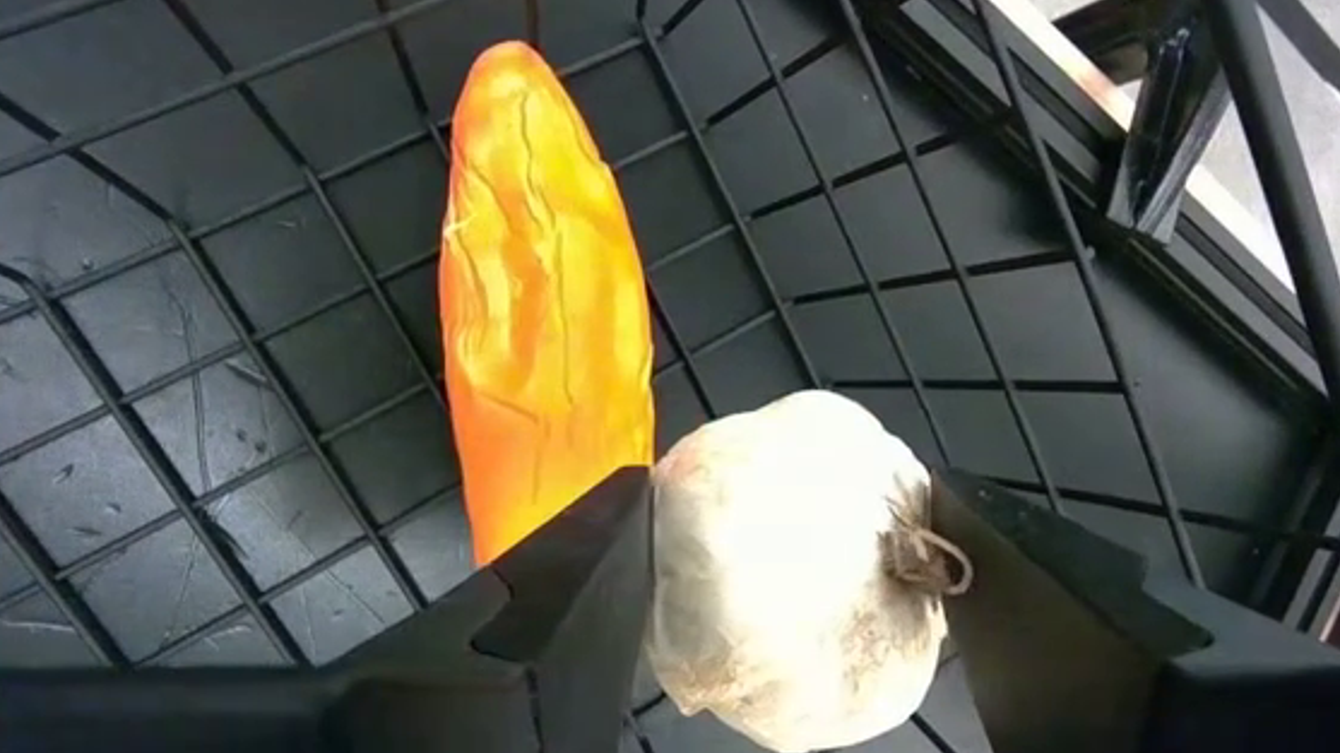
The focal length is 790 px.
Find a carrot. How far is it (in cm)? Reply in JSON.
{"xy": [535, 321], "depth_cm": 15.8}
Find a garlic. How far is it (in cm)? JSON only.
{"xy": [795, 568], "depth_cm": 10.1}
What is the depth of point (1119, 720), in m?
0.06
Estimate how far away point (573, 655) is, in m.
0.07
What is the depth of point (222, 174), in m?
0.17
